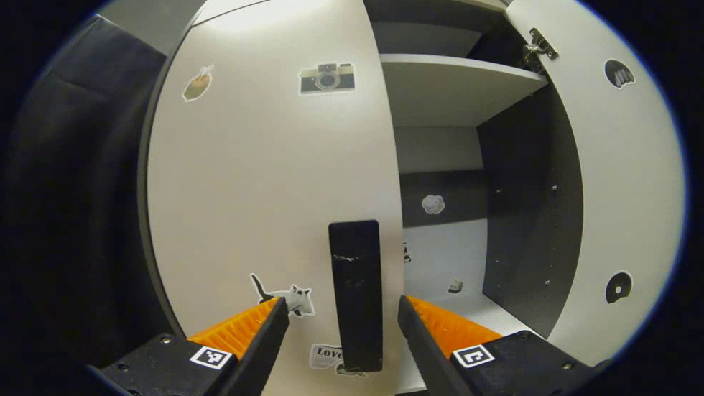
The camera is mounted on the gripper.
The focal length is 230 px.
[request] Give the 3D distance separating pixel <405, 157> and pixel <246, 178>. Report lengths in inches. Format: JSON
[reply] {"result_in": 14}
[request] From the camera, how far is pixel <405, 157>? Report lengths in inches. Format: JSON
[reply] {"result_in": 18}
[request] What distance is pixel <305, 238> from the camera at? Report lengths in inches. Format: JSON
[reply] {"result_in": 7}
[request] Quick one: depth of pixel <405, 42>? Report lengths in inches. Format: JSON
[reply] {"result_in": 13}
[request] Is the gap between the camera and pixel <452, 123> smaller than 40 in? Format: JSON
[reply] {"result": true}
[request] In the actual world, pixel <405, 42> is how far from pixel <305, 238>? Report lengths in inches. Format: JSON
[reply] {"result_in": 17}
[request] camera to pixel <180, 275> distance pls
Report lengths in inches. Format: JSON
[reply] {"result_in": 7}
